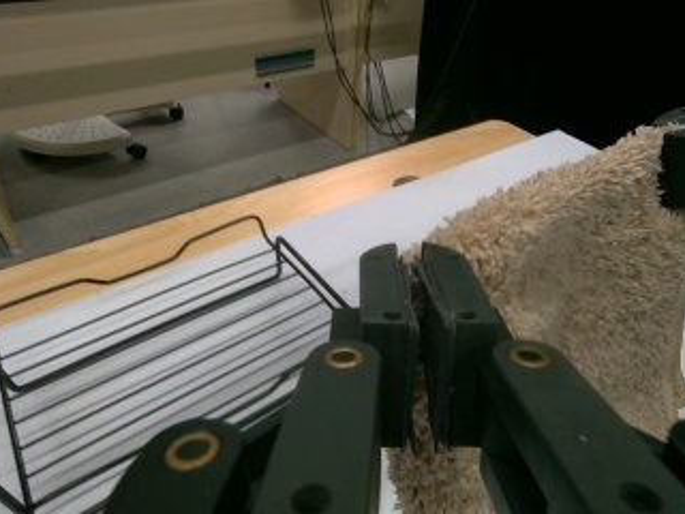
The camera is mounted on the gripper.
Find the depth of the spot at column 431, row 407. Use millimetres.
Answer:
84
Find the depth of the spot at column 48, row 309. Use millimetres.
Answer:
385
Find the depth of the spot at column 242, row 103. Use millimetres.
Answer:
2118
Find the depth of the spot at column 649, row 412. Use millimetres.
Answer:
158
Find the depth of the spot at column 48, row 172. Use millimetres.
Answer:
1618
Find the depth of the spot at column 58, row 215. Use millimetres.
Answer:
1441
